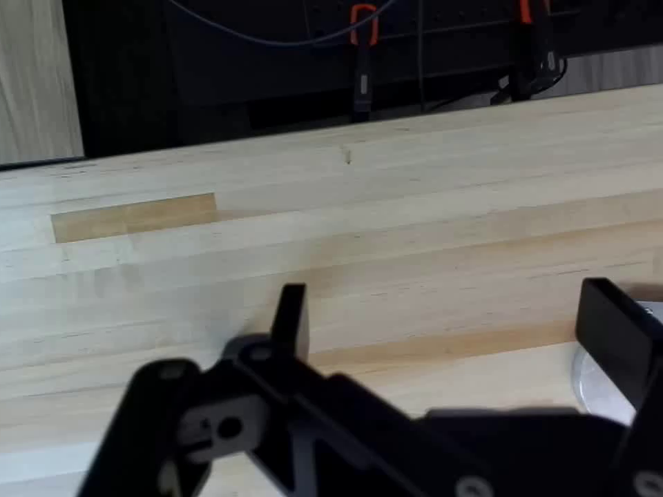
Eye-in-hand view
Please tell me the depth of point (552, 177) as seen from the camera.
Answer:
58.9 centimetres.
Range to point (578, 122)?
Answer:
58.5 centimetres.
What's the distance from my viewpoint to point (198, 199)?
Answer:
58.5 centimetres.
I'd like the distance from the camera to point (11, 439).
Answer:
60.7 centimetres.
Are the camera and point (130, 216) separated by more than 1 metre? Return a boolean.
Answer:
False
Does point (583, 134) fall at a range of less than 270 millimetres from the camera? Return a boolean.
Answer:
False
